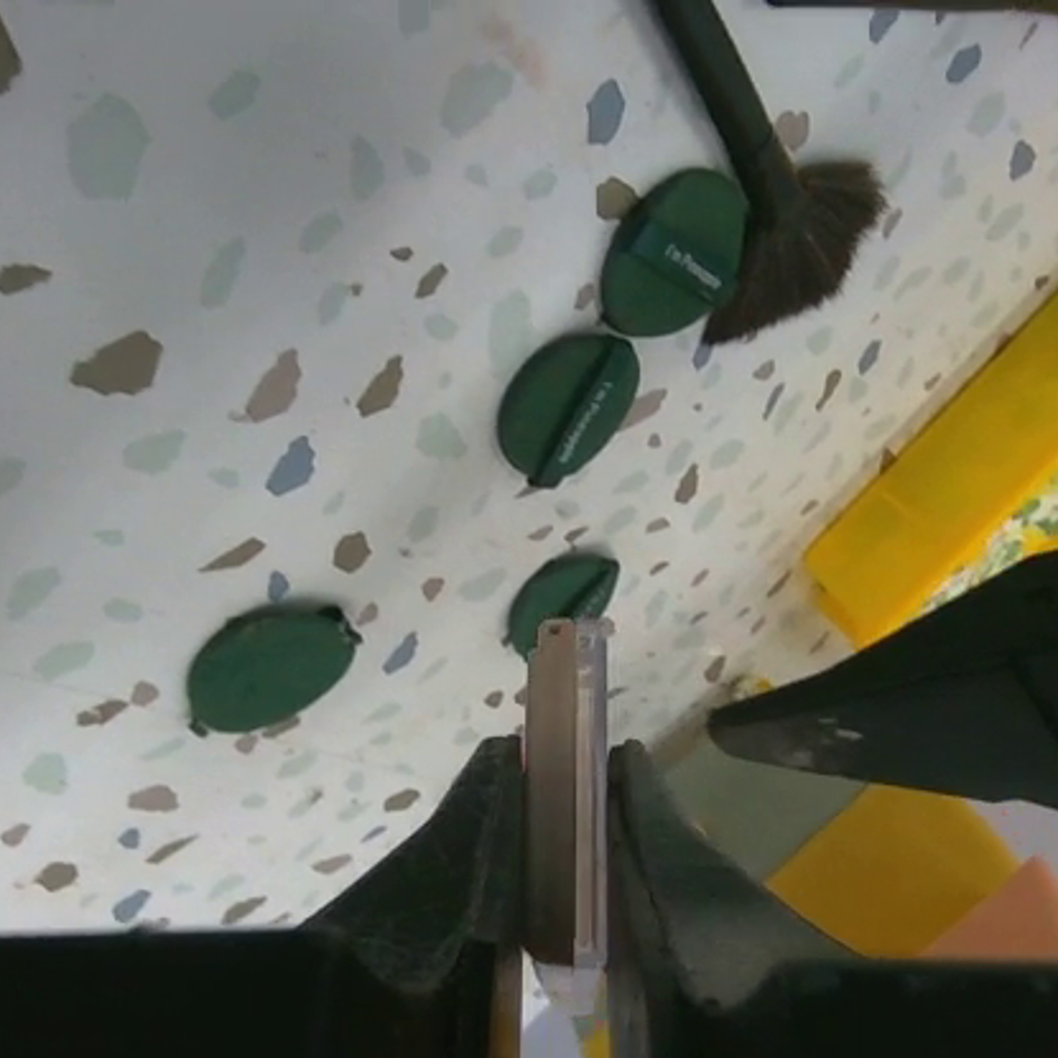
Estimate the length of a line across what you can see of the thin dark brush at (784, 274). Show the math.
Actual size ≈ 6.1 cm
Opposite edges: (749, 338), (847, 162)
Size in the image = √((847 - 749)² + (338 - 162)²) = 201 px
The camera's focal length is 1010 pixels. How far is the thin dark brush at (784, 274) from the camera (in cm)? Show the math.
Depth = focal length × actual size / size in the image = 1010 × 6.1 / 201 = 30.7 cm
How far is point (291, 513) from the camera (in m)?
0.279
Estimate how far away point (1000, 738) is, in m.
0.200
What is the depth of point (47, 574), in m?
0.244
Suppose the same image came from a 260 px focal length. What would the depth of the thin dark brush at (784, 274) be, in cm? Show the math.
Depth = focal length × actual size / size in the image = 260 × 6.1 / 201 = 7.9 cm
